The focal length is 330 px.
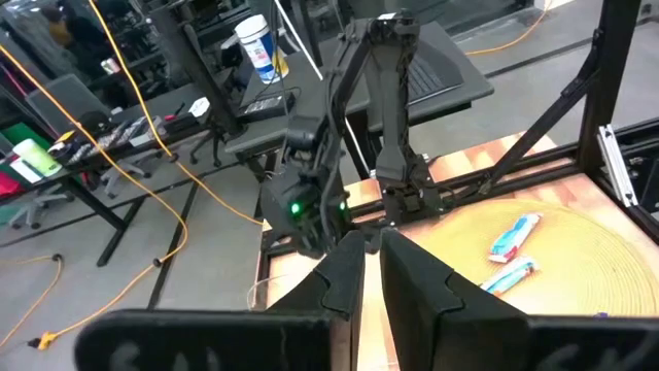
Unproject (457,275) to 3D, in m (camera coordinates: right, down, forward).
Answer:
(0.027, 0.019, 0.071)

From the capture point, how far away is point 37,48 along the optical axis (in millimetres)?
3076

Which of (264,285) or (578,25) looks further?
(578,25)

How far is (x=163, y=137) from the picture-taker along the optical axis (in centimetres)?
177.5

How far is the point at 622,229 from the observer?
0.58 metres

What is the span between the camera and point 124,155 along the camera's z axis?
1.85 metres

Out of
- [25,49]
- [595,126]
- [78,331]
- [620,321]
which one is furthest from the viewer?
[25,49]

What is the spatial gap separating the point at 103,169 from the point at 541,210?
399.1cm

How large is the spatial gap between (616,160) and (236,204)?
2241mm

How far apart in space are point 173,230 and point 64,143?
2.904ft

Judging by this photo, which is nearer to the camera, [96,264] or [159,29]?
[159,29]

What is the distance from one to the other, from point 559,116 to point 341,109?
412 mm

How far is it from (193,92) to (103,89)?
1758 mm

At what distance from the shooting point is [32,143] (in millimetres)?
1897

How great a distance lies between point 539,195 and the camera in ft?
2.21

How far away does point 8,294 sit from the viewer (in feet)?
8.60

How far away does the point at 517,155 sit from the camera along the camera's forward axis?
0.65 m

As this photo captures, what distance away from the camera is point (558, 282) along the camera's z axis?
1.778ft

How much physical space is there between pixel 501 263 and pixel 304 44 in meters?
0.68

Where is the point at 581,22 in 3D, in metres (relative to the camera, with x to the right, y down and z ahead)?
(1.905, -1.278, 2.522)

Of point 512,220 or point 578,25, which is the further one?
point 578,25

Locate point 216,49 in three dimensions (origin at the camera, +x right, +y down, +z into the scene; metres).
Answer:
(-1.051, -1.264, 3.010)

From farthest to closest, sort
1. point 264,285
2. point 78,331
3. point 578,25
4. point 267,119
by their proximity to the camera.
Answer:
point 578,25, point 78,331, point 267,119, point 264,285
